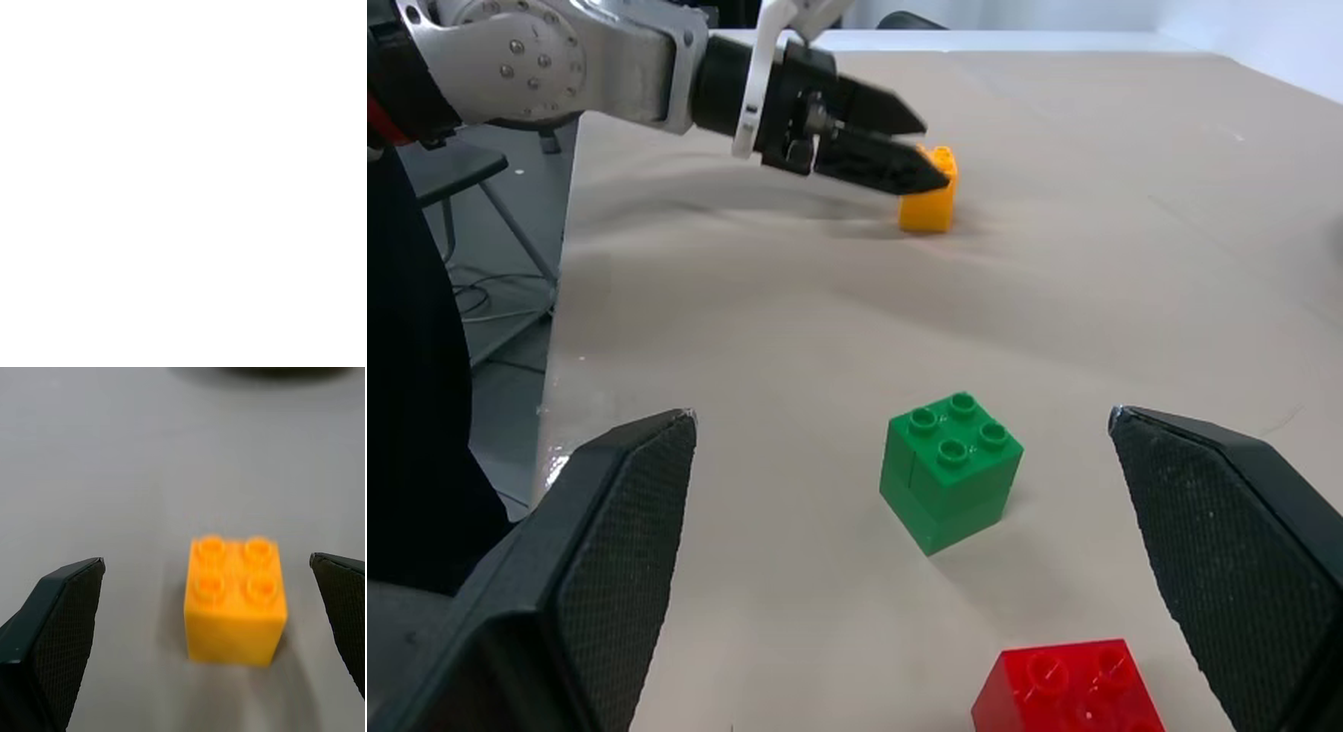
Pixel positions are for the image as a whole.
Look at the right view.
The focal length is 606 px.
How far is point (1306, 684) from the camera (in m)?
0.06
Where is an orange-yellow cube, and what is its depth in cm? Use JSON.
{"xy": [931, 206], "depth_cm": 34.3}
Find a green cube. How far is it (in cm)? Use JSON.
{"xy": [951, 472], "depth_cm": 17.5}
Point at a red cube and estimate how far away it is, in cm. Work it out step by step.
Location: (1070, 689)
Endpoints: (983, 685), (1145, 685)
Apparent span = 1145 - 983 = 162 px
Physical span ≈ 3.6 cm
Depth = focal length * physical span / apparent span = 606 * 3.6 / 162 = 13.5 cm
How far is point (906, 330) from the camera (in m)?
0.28
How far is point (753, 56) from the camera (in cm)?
28.4
